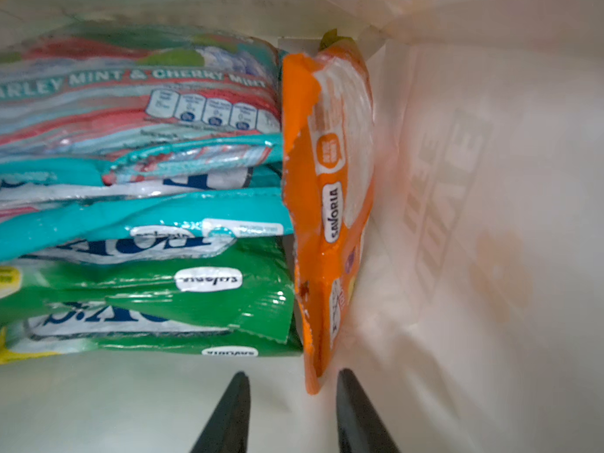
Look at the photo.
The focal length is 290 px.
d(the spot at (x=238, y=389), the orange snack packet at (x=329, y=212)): 5.8 cm
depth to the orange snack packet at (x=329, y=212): 10.3 cm
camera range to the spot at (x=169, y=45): 12.2 cm
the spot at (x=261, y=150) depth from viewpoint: 10.7 cm
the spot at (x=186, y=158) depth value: 10.3 cm
